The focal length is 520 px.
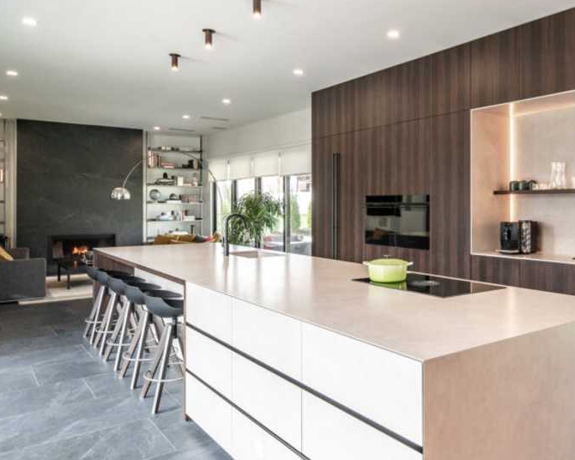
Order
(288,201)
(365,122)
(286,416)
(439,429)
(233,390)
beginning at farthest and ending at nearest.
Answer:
(288,201), (365,122), (233,390), (286,416), (439,429)

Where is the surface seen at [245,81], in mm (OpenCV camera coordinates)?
(-523, -1846, 6409)

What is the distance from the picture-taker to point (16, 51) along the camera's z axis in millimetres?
5154

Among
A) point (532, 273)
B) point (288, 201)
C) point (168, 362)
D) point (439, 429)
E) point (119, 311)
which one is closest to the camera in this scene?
point (439, 429)

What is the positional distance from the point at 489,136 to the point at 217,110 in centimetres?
485

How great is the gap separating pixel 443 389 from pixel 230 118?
815 cm

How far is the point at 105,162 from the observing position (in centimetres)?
1034

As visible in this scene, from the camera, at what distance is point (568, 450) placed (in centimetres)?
192

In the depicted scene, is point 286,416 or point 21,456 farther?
point 21,456

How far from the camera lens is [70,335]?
5326mm

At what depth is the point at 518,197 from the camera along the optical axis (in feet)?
15.8

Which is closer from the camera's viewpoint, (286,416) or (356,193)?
(286,416)

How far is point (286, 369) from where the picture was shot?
7.12 feet

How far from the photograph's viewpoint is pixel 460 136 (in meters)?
4.74

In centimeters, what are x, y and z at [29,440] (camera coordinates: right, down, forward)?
(-140, 115, 304)

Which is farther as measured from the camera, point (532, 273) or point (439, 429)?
point (532, 273)

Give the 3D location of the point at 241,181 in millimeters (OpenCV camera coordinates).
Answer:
(-891, -968, 10290)

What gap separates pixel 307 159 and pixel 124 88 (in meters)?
2.87

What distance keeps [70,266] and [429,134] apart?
7.13 meters

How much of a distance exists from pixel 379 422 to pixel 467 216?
338 centimetres

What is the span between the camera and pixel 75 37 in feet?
15.4

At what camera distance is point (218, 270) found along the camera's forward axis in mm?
3497

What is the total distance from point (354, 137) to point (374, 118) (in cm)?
41
